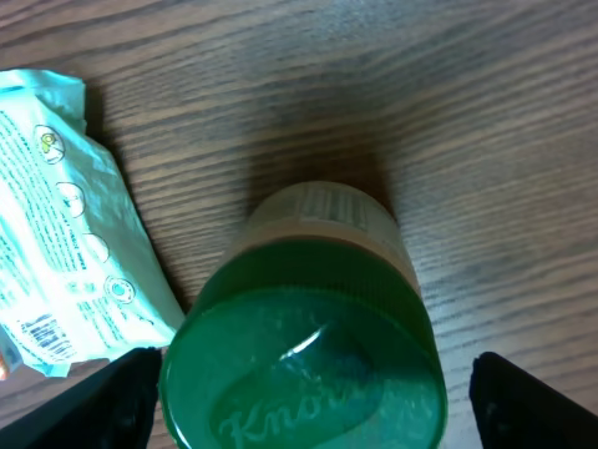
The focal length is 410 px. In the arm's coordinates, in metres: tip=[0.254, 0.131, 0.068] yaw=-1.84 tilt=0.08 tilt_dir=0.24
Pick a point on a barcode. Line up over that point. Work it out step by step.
Barcode: at (42, 328)
Where the gripper would land: (316, 371)
Error right in the image ≈ -0.115 m
Error up in the image ≈ -0.033 m (measured parallel to the ground, though from here the point appears above the landing spot)
Image right, in the arm's axes = (cos(yaw), sin(yaw)) = (cos(-1.84), sin(-1.84)) = (-0.266, -0.964)
Image up, in the arm's axes = (-sin(yaw), cos(yaw)) = (0.964, -0.266)
Move = error right · image right + error up · image up = -0.115 · (-0.266, -0.964) + (-0.033) · (0.964, -0.266) = (-0.001, 0.120) m
Target = tip + move = (0.254, 0.131) + (-0.001, 0.120) = (0.253, 0.251) m
Length of the move = √((-0.001)² + 0.120²) = 0.120 m
Already lined up (within 0.02 m)? 0.120 ≥ 0.02, so no
